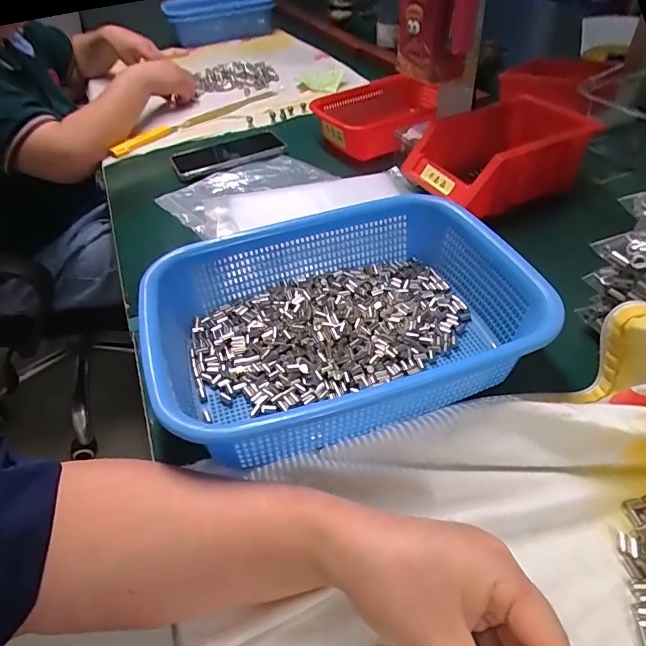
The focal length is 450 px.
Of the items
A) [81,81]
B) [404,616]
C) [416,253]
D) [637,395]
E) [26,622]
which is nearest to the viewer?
[404,616]

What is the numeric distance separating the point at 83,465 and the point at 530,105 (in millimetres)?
606

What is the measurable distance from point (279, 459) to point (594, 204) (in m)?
0.517

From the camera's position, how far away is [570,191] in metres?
0.567

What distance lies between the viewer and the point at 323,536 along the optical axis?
224 mm

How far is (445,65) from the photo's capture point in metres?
0.483

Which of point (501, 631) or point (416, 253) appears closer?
point (501, 631)

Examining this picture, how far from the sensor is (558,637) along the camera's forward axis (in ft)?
0.625

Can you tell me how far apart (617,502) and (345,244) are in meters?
0.291

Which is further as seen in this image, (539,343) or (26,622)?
(539,343)

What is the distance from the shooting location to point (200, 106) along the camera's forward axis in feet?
2.979

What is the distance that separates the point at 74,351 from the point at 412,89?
3.642 feet

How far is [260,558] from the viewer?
0.230 m

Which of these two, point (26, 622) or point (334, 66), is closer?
point (26, 622)

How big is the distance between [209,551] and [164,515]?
3.0cm

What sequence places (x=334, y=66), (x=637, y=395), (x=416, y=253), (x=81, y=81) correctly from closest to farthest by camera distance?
(x=637, y=395)
(x=416, y=253)
(x=334, y=66)
(x=81, y=81)

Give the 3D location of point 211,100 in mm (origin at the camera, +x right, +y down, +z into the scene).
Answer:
(-229, -457, 934)

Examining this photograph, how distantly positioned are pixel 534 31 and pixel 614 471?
33.06 inches

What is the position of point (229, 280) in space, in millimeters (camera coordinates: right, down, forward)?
(-85, -39, 414)

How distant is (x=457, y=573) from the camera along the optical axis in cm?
20.4

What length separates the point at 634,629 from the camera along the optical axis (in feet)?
0.792

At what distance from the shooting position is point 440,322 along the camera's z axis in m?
0.398

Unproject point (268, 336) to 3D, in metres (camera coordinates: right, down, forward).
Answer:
(-0.046, 0.012, 0.382)
